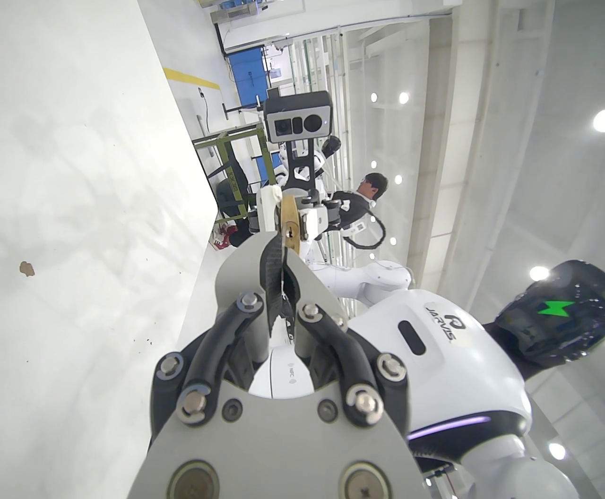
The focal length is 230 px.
Of the thin metal key at column 283, row 246 and the padlock at column 288, row 225, which lies nearer to the camera? Format: JSON -> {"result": "thin metal key"}
In this picture, how far from the camera is the spot at column 112, row 22? [centimeters] Format: JSON -> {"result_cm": 34.6}
is the spot at column 97, row 476 behind the spot at column 358, row 132 depth-wise
Format: JSON -> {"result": false}
